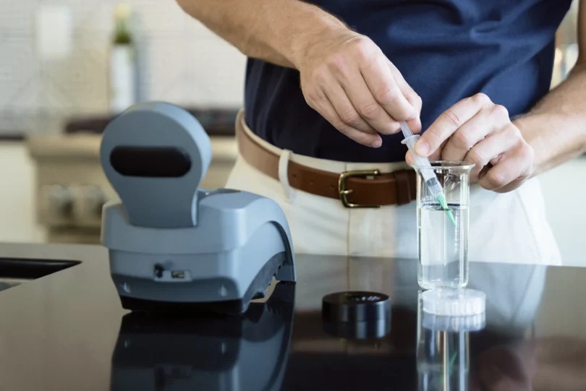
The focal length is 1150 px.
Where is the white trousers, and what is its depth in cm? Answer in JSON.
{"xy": [397, 224], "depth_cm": 149.9}
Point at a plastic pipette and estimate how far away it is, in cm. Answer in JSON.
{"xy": [426, 172], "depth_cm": 119.0}
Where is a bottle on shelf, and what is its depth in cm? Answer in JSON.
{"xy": [122, 63], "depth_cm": 293.5}
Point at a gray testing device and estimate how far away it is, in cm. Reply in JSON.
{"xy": [184, 220], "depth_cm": 103.4}
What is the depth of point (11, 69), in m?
3.182
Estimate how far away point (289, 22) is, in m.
1.391
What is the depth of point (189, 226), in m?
1.038
